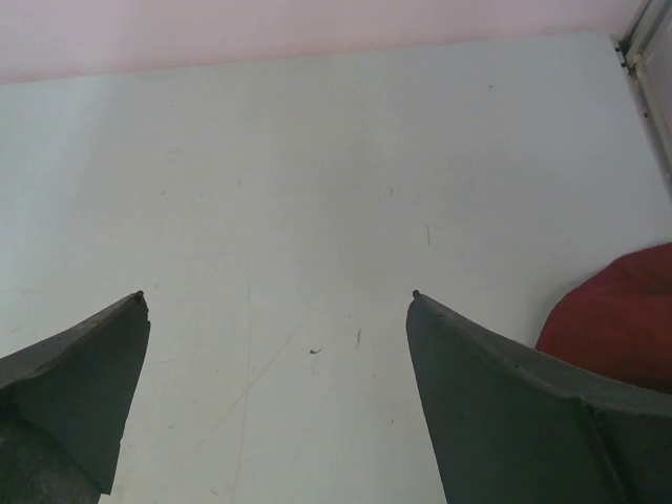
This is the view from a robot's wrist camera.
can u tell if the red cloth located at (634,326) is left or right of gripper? right
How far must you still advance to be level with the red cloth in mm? 111mm
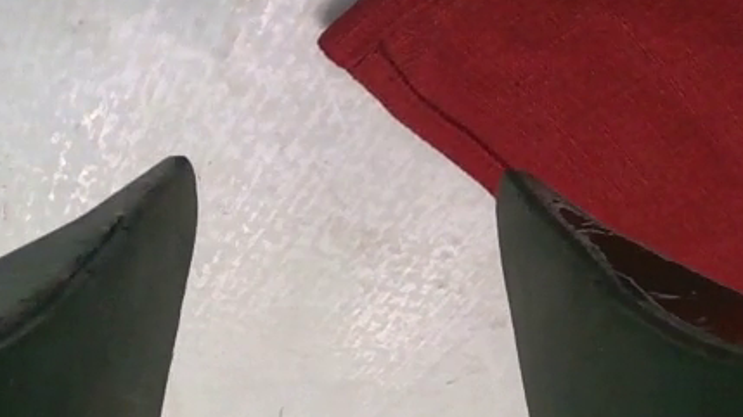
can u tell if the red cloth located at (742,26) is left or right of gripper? right
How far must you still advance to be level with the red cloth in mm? 36mm
